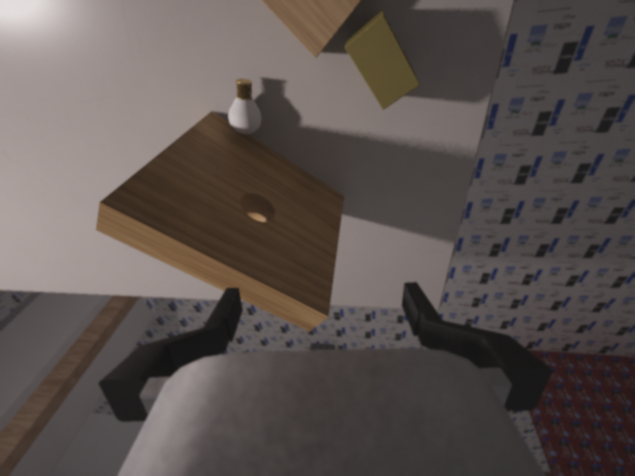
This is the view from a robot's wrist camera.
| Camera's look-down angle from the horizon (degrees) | 49° |
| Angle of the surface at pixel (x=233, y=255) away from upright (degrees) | 0° |
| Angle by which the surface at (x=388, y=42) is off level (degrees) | 0° |
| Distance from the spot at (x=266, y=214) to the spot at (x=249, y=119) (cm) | 7.4 centimeters |
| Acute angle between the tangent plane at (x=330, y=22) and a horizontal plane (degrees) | 0° |
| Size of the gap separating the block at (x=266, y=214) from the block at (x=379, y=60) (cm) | 9.1 centimeters |
